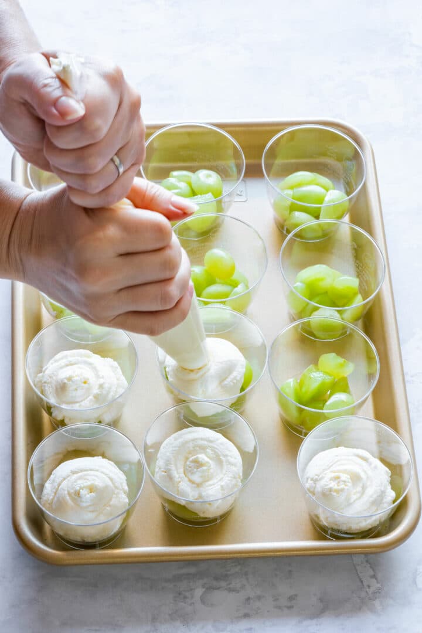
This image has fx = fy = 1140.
Work out how long the green grape at [286, 404] is.
(A) 16 millimetres
(B) 33 millimetres
(B) 33 millimetres
Planning a pinch grasp: is the piping bag at [189, 329] narrower than the 100 millimetres finger gap?
(A) No
(B) Yes
(B) Yes
Let's figure out how wide the piped whipped cream swirl at [200, 469] is.
(A) 15 millimetres
(B) 31 millimetres
(C) 66 millimetres
(D) 7 millimetres
(C) 66 millimetres
What distance is the piped whipped cream swirl at [200, 469] from the camera at?
(A) 425 millimetres
(B) 819 millimetres
(B) 819 millimetres
